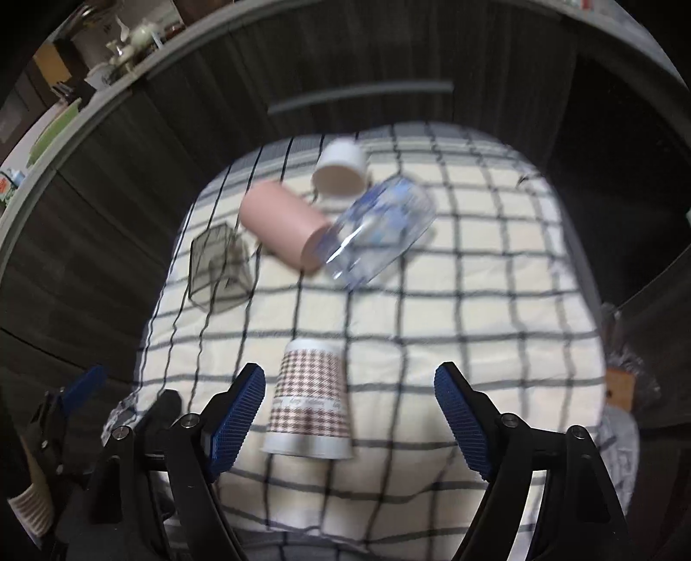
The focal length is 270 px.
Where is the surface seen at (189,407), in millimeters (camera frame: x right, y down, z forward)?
(-190, 131, 254)

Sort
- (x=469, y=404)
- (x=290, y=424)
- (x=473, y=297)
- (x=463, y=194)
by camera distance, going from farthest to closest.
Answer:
(x=463, y=194)
(x=473, y=297)
(x=290, y=424)
(x=469, y=404)

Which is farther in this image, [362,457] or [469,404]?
[362,457]

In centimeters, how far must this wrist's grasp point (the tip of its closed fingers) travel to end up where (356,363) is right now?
11.8

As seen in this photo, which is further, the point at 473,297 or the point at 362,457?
the point at 473,297

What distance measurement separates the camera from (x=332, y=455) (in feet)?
0.535

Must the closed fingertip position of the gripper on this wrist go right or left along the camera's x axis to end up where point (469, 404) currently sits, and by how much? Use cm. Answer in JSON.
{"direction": "right", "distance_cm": 4.1}

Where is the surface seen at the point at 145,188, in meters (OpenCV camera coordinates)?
(-0.671, -0.353, 0.626)

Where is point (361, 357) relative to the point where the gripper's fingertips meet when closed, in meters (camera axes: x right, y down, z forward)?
(0.009, 0.021, 0.117)

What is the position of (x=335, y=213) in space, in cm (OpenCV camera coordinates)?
(-1.8, -10.4, 32.4)

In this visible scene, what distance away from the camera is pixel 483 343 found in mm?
226

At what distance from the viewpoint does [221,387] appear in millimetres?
258

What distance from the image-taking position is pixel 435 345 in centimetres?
23.7

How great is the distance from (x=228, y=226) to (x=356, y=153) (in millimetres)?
180

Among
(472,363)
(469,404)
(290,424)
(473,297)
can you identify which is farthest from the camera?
(473,297)

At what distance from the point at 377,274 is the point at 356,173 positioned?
0.124 m

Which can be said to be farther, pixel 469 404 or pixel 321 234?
pixel 321 234

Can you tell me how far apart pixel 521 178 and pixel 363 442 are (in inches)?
15.45

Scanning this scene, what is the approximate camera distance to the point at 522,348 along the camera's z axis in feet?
0.701

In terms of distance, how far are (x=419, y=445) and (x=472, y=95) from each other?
90.2 centimetres

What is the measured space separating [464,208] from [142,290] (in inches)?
34.28

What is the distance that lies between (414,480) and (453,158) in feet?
1.333

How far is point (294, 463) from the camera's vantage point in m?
0.212

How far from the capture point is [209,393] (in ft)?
0.843

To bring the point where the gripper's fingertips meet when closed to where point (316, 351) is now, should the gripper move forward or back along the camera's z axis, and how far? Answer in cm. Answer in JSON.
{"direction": "forward", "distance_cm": 8.3}

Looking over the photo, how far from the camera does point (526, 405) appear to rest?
0.191m

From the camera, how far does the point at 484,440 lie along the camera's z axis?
0.218 feet
